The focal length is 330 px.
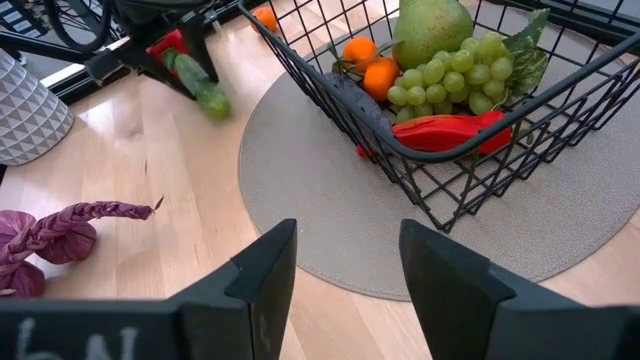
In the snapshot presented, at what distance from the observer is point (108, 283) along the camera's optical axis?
31.0 cm

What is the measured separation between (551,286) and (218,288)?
0.228m

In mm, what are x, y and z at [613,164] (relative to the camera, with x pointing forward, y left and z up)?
(245, -226, 13)

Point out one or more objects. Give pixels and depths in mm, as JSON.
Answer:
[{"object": "green pear", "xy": [430, 24], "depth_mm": 299}, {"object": "red pepper", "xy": [451, 130], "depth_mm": 262}]

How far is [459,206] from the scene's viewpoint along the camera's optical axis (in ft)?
0.670

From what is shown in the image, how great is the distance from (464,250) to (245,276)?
0.053 m

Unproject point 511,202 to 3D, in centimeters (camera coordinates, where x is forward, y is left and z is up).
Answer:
(24.9, -14.9, -1.7)

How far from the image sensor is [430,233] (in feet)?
0.301

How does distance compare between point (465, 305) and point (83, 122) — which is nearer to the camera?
point (465, 305)

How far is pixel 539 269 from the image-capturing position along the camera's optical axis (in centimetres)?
21.5

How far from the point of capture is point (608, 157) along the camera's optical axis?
249 mm

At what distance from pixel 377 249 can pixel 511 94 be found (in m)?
0.200

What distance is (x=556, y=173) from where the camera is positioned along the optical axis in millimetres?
253

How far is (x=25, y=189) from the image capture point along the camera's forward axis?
0.461 m

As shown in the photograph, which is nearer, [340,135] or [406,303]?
[406,303]

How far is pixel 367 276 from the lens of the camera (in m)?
0.242

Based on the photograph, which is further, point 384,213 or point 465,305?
point 384,213

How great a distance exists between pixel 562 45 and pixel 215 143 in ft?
1.325
